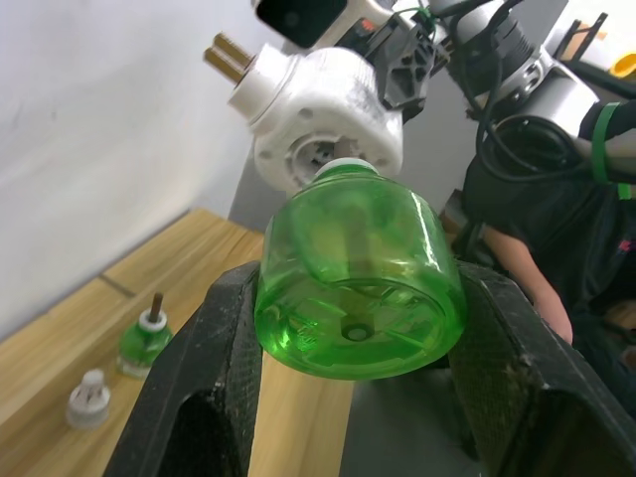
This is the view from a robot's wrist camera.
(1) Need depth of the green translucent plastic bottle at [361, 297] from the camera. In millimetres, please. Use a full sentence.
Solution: Seen from the camera, the green translucent plastic bottle at [361, 297] lies at a depth of 75 mm.
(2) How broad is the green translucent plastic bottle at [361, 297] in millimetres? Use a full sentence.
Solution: For the green translucent plastic bottle at [361, 297], the width is 41 mm.
